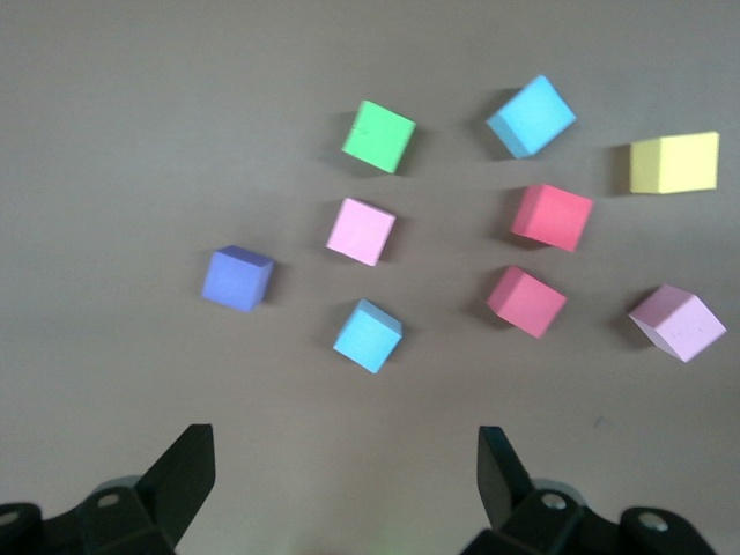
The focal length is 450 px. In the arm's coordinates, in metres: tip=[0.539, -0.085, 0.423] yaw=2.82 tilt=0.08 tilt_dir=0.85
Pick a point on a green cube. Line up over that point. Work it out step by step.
Green cube: pixel (379, 137)
Where the gripper would land: (376, 276)
Gap right in the picture ≈ 0.010 m
Gap up in the picture ≈ 0.168 m
Picture right, in the arm's axes = (cos(yaw), sin(yaw)) = (cos(2.82), sin(2.82)) = (-0.949, 0.316)
Picture up, in the arm's axes = (-sin(yaw), cos(yaw)) = (-0.316, -0.949)
Move = gap right · picture right + gap up · picture up = 0.010 · (-0.949, 0.316) + 0.168 · (-0.316, -0.949) = (-0.063, -0.156) m
Target = tip + move = (0.539, -0.085) + (-0.063, -0.156) = (0.476, -0.241) m
Length of the move = √((-0.063)² + (-0.156)²) = 0.168 m
Already lined up (within 0.02 m)? 0.168 ≥ 0.02, so no
